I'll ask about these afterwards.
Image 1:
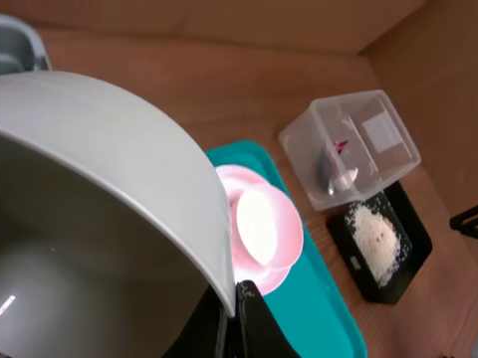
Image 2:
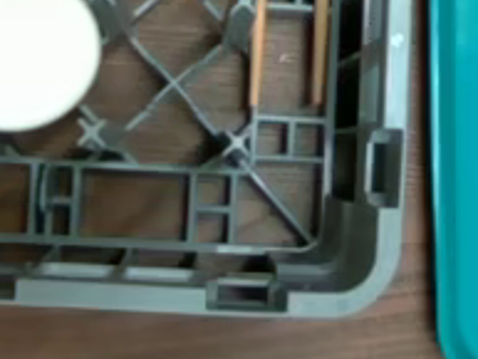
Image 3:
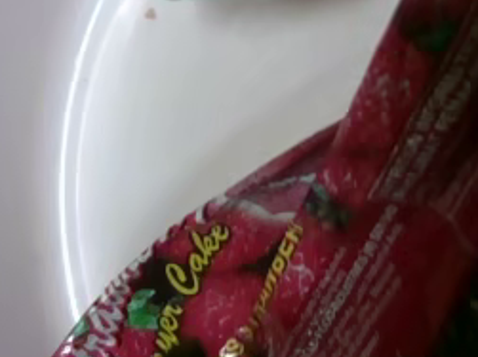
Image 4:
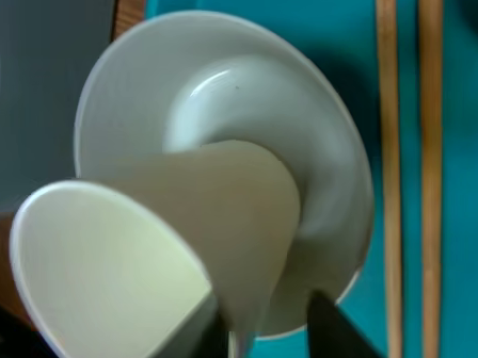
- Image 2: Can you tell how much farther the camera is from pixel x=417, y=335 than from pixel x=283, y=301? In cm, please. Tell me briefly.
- By about 10.7 cm.
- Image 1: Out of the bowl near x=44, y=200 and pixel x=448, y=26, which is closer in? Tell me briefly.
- Should be the bowl near x=44, y=200.
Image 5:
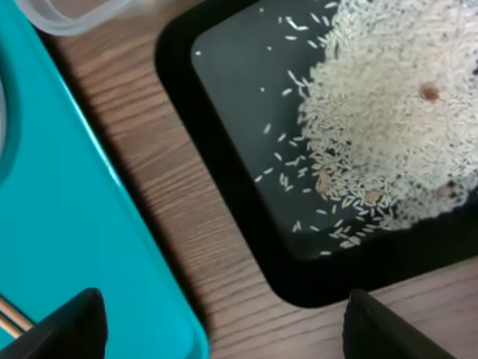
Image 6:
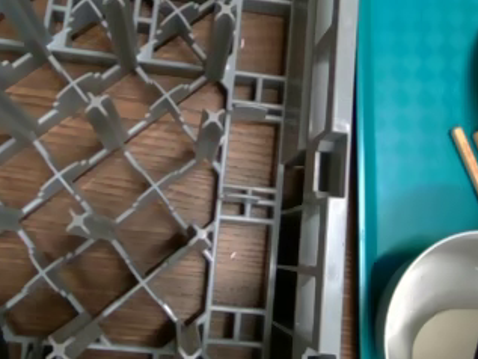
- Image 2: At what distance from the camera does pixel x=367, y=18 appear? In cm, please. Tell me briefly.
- 32.9 cm from the camera.
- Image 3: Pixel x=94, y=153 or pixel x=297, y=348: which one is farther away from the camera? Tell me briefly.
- Pixel x=94, y=153 is the farther one.
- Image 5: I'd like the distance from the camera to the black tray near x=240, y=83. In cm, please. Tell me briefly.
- It's about 26.1 cm away.
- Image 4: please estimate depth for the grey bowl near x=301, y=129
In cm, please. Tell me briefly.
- 14.1 cm, roughly.
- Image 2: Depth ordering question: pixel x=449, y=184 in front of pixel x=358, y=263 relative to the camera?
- no
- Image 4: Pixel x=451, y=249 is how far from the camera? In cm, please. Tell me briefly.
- 13.7 cm or so.
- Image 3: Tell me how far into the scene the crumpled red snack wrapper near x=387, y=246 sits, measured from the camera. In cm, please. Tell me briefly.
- Approximately 7.4 cm.
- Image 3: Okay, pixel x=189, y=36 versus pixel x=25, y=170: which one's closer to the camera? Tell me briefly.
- It looks like pixel x=189, y=36 is nearer.
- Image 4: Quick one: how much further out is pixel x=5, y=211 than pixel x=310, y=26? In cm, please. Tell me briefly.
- Roughly 4.8 cm farther from the camera.
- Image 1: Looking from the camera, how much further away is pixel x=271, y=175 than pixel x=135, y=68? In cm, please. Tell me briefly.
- Roughly 7.3 cm.
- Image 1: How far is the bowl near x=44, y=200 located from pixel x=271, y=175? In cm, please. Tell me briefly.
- Somewhere around 42.7 cm.
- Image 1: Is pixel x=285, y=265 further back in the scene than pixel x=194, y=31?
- no
